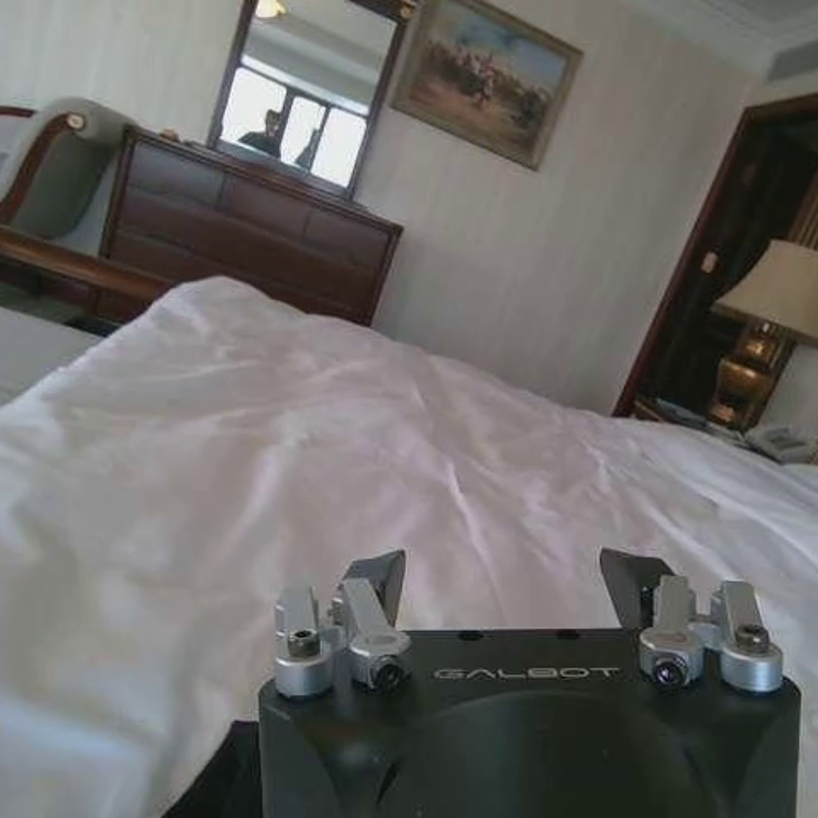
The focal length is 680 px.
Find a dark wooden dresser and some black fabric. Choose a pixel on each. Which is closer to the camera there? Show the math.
Dark wooden dresser: pixel (196, 212), depth ≈ 275.5 cm
Black fabric: pixel (225, 791), depth ≈ 29.8 cm
Compare the depths: 29.8 < 275.5
Answer: black fabric
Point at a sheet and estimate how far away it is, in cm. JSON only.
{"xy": [237, 447], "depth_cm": 65.8}
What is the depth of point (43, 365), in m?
1.15
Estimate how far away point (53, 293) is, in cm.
308.3
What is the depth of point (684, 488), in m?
1.30
